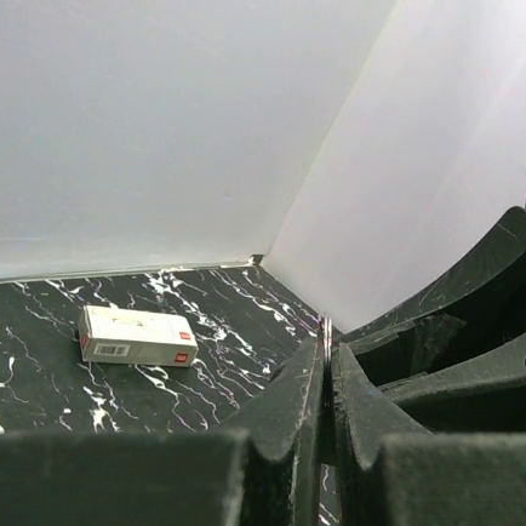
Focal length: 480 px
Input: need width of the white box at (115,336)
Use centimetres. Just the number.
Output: 5.5
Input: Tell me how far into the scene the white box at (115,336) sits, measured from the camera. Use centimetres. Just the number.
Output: 47.1
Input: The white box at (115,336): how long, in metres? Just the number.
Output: 0.114
